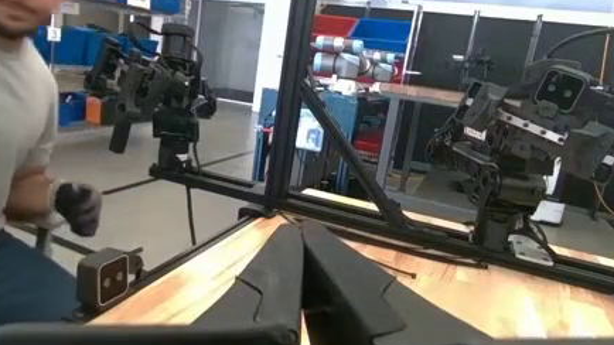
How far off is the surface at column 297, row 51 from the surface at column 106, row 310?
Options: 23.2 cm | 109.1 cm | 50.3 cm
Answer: 50.3 cm
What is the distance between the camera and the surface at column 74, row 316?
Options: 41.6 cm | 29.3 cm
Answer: 41.6 cm
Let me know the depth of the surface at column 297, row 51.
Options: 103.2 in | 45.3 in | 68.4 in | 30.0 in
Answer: 30.0 in
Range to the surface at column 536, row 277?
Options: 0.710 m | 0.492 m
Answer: 0.710 m
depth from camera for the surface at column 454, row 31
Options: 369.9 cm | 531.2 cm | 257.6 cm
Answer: 369.9 cm
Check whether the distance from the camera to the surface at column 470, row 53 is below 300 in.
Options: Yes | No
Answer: Yes
